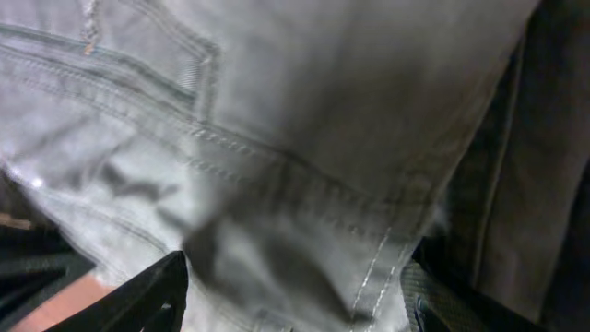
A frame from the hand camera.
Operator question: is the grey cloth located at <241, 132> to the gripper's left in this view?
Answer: Yes.
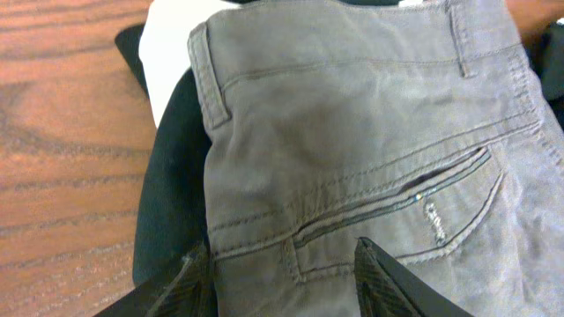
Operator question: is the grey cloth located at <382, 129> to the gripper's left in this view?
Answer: No.
